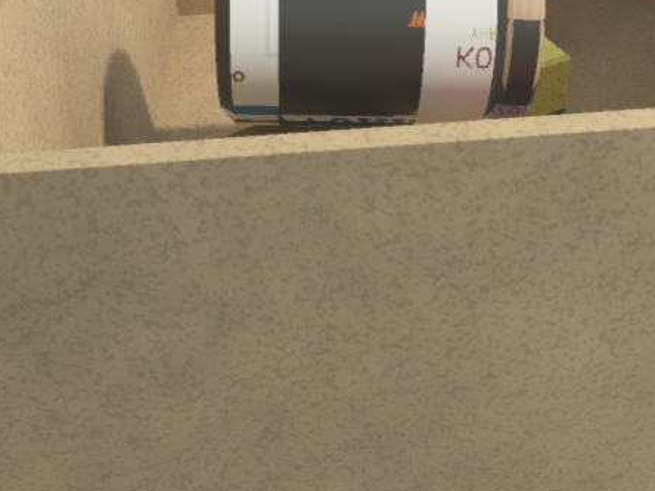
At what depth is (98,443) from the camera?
0.875ft

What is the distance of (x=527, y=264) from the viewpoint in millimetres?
229

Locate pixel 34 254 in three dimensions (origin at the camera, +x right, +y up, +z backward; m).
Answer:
(-0.063, -0.002, -0.225)

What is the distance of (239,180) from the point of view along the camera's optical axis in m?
0.212

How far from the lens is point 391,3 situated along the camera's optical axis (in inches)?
14.51

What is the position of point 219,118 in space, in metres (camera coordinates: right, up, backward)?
(-0.056, 0.066, -0.527)

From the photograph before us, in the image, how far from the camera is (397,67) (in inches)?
14.83

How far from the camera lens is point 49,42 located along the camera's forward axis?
0.359 m

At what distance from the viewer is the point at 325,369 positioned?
25.1 centimetres

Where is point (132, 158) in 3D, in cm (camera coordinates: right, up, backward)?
(-4.0, 1.8, -21.1)

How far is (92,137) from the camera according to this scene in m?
0.405

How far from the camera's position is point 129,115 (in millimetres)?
470
